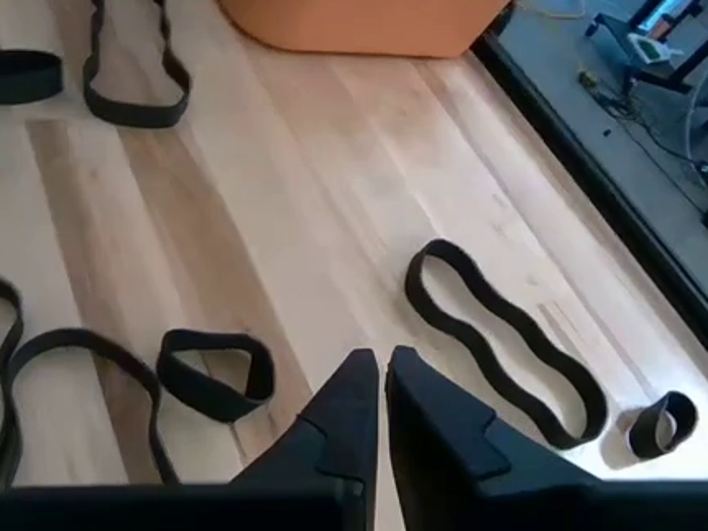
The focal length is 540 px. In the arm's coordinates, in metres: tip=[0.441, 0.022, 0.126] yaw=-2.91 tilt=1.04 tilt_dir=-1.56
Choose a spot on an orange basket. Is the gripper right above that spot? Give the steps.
Orange basket: at (395, 18)
Spot straight below the gripper: (242, 518)
Gap right in the image ≈ 0.068 m
Gap up in the image ≈ 0.352 m
Image right, in the arm's axes = (cos(yaw), sin(yaw)) = (cos(-2.91), sin(-2.91)) = (-0.973, -0.230)
Image up, in the arm's axes = (-sin(yaw), cos(yaw)) = (0.230, -0.973)
Move = gap right × image right + gap up × image up = 0.068 × (-0.973, -0.230) + 0.352 × (0.230, -0.973) = (0.015, -0.358) m
New position = tip + move = (0.441, 0.022) + (0.015, -0.358) = (0.456, -0.336) m
Length of the move = √(0.015² + (-0.358)²) = 0.358 m
Lined up (within 0.02 m)? 0.358 ≥ 0.02, so no
